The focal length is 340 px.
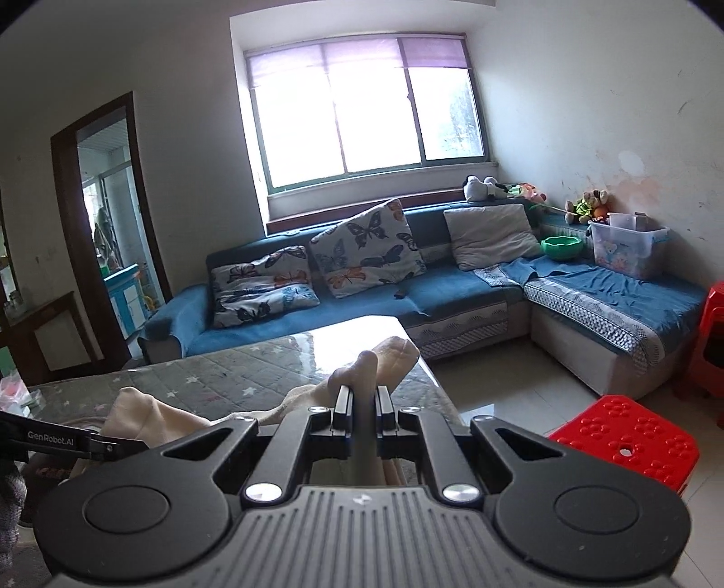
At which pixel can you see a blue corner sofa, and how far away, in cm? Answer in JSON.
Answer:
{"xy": [407, 290], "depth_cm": 177.6}

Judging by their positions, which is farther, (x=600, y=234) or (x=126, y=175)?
(x=126, y=175)

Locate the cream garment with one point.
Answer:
(385, 358)

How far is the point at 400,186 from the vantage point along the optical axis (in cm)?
269.3

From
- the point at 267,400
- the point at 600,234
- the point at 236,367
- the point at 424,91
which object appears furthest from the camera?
the point at 424,91

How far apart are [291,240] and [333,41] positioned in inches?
77.35

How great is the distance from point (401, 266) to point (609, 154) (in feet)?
4.938

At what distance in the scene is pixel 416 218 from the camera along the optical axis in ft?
6.797

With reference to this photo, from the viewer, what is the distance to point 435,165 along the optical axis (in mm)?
2764

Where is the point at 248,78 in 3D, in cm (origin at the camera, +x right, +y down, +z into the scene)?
(-97.8, -203.8, 226.8)

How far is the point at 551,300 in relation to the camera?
4.452 ft

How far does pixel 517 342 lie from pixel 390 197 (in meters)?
1.637

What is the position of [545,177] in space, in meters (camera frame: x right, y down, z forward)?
(1.395, -1.031, 2.129)

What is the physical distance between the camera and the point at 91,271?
2.030m

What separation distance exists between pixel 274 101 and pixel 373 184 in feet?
3.777

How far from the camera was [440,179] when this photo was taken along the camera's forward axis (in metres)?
2.716

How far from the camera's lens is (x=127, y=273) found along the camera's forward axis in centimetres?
284.8

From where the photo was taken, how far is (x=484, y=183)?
2138mm

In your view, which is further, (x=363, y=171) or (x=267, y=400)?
(x=363, y=171)
